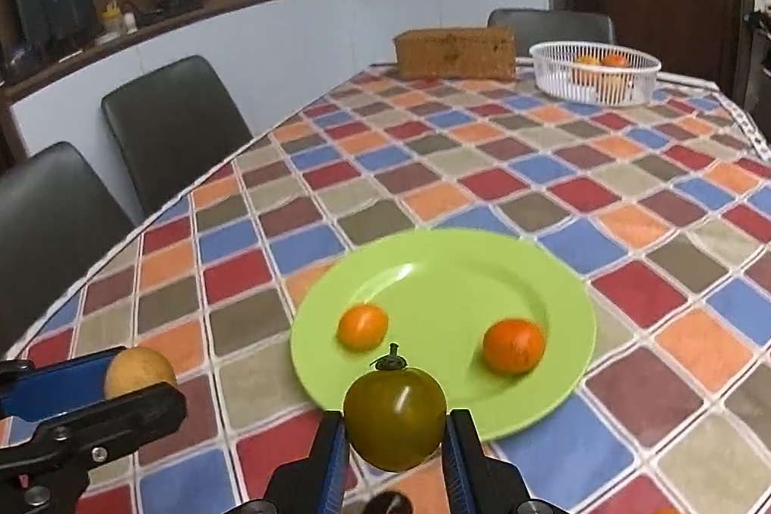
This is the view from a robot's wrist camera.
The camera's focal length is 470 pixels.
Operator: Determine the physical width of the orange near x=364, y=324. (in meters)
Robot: 0.033
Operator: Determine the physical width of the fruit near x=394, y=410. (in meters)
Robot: 0.027
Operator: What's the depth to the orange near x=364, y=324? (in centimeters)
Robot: 32.8
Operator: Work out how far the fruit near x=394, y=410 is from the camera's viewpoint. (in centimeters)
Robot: 11.1
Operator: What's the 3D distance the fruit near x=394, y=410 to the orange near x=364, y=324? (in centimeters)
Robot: 21.8
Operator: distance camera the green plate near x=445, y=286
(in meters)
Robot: 0.382
